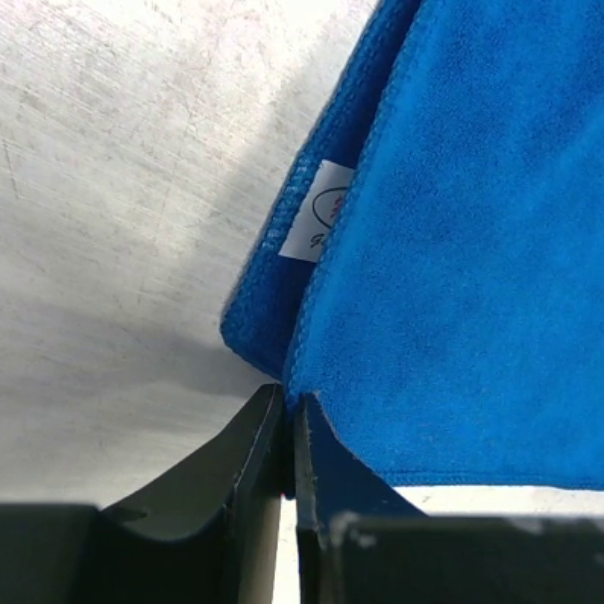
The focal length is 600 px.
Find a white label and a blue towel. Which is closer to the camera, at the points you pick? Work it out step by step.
White label: at (322, 204), depth ≈ 14.6 cm
Blue towel: at (559, 249), depth ≈ 19.6 cm
Depths: 14.6 < 19.6
Closer to the camera: white label
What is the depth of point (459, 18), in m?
0.14
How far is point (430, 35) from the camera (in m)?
0.14
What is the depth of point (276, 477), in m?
0.13
